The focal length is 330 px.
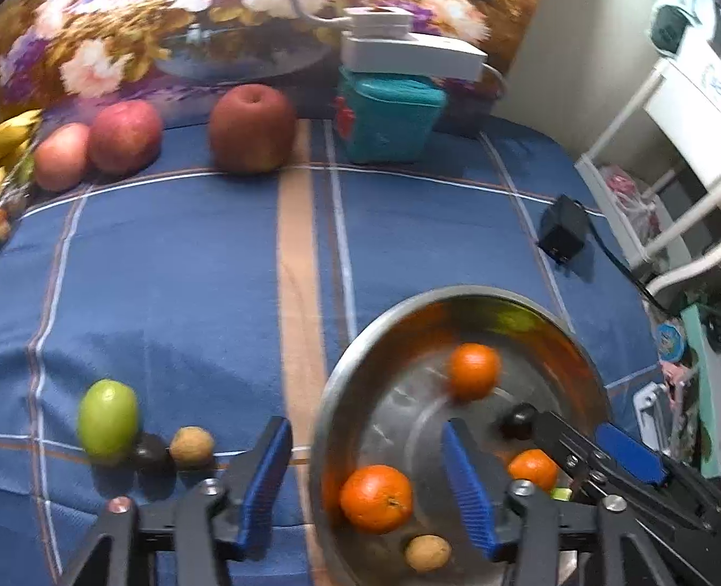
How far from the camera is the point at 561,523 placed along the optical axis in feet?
0.179

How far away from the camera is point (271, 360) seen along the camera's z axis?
192 mm

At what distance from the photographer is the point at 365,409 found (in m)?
0.189

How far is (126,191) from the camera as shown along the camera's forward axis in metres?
0.231

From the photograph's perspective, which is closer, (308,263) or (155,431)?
(155,431)

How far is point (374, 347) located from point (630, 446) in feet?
0.555

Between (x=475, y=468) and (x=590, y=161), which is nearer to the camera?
(x=475, y=468)

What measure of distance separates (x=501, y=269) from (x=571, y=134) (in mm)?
401

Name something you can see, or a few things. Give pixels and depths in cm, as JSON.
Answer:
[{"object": "small brown fruit", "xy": [427, 552], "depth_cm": 14.0}, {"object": "green fruit", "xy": [108, 421], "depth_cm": 12.9}, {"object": "teal box", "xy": [390, 113], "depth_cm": 24.3}, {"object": "dark fruit", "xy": [149, 452], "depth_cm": 13.5}, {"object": "orange", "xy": [474, 372], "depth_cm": 19.6}, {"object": "steel bowl", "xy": [336, 383], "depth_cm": 16.7}]

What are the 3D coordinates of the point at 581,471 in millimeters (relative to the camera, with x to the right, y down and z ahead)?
(96, 73, 101)

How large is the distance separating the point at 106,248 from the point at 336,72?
0.266m

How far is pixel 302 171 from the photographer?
27.2cm

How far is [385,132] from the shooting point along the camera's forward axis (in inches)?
10.36

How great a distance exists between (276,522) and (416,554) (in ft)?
0.277

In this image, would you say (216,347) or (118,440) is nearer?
(118,440)

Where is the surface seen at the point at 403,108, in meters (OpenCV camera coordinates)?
(0.035, -0.154, 0.240)

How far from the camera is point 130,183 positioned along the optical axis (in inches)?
9.30

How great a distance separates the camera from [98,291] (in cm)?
18.7
